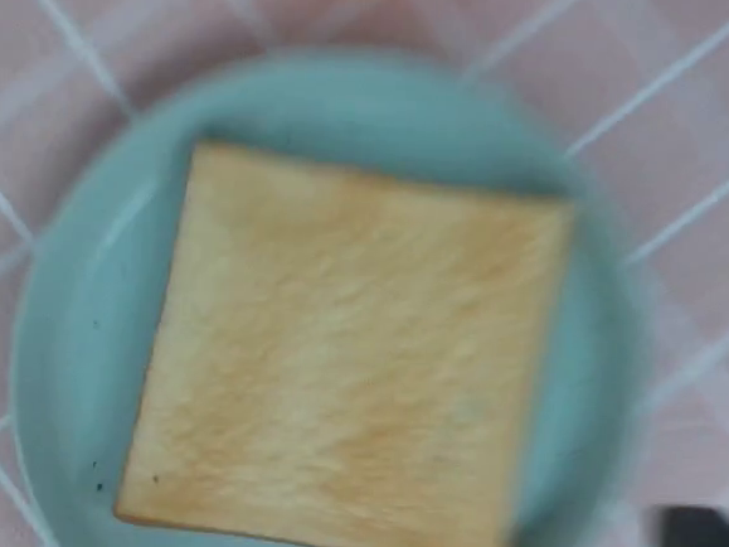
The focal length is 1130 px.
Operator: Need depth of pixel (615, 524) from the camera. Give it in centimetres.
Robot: 36.3
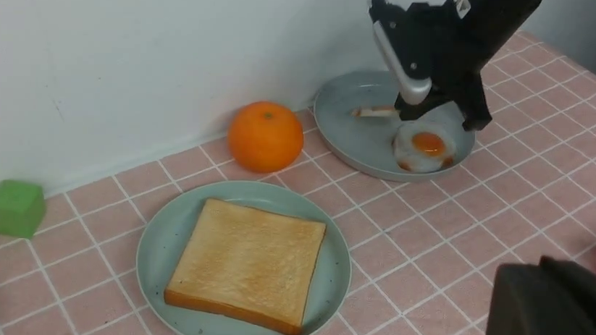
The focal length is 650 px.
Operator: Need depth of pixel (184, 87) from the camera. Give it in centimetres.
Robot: 65.9
